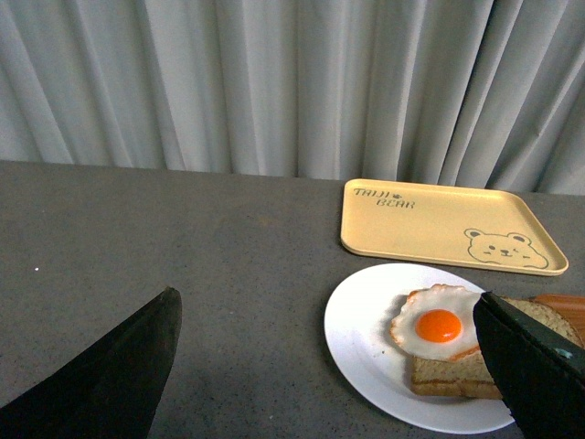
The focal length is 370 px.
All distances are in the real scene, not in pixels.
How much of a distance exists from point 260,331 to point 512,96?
20.92 inches

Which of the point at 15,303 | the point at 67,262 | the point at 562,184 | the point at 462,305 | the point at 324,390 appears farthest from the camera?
the point at 562,184

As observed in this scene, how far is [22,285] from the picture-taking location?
1.505ft

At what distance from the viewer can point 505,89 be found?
22.51 inches

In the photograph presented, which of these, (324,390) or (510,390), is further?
(324,390)

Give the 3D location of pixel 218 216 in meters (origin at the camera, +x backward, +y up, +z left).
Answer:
(-0.609, 0.014, 0.123)

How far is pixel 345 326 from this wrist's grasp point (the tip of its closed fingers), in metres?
0.296

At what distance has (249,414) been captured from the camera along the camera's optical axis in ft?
1.034

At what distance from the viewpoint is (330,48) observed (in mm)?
575

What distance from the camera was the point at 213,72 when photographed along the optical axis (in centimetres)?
64.5

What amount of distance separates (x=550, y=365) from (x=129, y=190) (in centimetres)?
71.8

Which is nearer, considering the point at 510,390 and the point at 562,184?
the point at 510,390

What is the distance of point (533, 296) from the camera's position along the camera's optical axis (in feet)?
1.470

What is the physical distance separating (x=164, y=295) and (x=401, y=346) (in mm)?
320

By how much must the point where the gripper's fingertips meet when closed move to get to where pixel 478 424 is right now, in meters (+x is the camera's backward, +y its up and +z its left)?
(-0.188, -0.139, -0.141)

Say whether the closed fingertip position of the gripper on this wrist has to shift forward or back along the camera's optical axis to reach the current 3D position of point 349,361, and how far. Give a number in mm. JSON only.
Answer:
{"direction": "forward", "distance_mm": 242}

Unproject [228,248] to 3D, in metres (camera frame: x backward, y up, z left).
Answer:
(-0.528, -0.034, 0.093)

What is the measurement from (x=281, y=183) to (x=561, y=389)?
66.2 cm

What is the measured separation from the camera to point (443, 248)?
0.529 metres

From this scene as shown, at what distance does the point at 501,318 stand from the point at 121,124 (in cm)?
75.3

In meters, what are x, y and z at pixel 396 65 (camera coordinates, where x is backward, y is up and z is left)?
(-0.573, 0.252, -0.164)

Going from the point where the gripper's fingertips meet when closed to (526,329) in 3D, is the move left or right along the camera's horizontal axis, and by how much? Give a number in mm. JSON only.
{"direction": "right", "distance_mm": 43}

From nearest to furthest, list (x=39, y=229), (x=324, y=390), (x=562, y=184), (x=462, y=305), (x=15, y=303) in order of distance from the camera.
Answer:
1. (x=324, y=390)
2. (x=462, y=305)
3. (x=15, y=303)
4. (x=39, y=229)
5. (x=562, y=184)

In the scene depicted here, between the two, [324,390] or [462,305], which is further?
[462,305]

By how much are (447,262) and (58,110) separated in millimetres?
750

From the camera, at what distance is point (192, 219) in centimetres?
59.6

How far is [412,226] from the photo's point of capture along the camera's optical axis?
57.5cm
